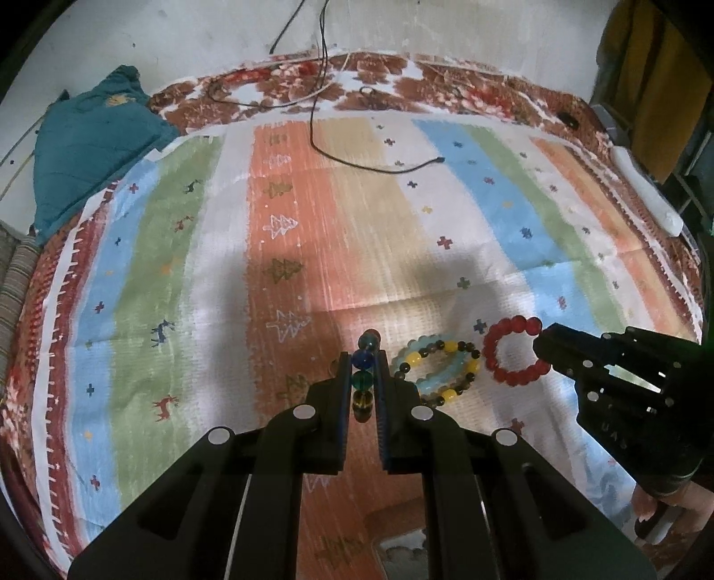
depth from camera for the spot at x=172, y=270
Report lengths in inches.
10.6in
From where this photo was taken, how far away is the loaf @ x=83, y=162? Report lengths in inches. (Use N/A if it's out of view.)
N/A
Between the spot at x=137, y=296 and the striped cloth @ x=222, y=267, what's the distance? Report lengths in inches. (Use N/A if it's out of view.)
4.9in
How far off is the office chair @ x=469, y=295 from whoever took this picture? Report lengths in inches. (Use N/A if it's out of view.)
N/A
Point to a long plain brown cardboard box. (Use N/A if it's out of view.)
N/A
